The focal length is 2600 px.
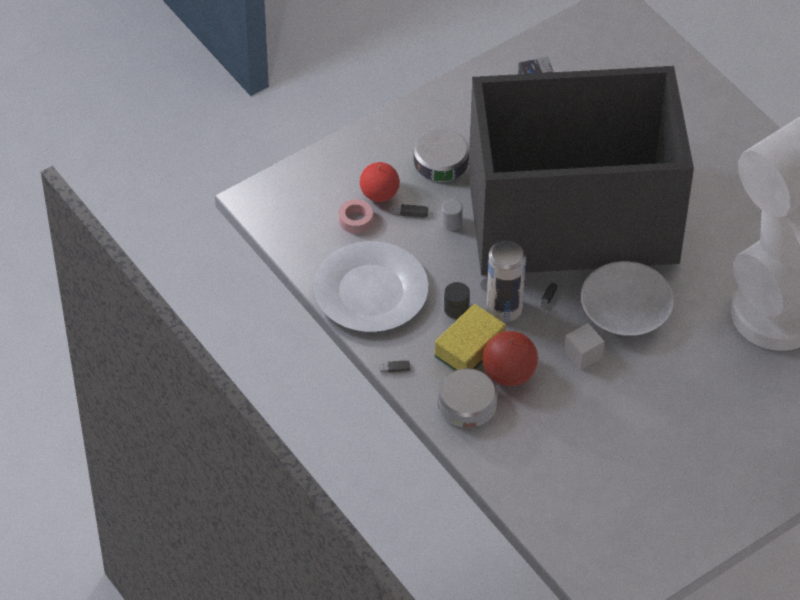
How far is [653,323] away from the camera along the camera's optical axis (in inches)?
150.14

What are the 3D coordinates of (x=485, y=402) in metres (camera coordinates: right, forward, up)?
(0.122, 3.697, -0.146)

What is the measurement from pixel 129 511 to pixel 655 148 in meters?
1.031

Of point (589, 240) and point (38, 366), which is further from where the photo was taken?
point (38, 366)

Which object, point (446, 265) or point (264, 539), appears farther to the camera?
point (446, 265)

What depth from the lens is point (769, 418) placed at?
3725 mm

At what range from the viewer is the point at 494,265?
146.81 inches

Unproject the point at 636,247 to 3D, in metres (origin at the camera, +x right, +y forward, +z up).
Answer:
(0.351, 3.857, 0.078)

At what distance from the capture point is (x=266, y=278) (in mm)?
4957

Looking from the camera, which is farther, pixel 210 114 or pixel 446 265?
pixel 210 114

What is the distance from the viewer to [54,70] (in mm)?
5281

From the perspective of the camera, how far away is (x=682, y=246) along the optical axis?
3864 mm

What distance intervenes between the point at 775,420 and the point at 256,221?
2.752ft

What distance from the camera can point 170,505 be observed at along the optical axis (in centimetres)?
396.6

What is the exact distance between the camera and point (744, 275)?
3.743m

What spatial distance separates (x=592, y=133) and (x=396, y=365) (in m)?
0.484

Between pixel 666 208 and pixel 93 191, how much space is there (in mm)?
1632
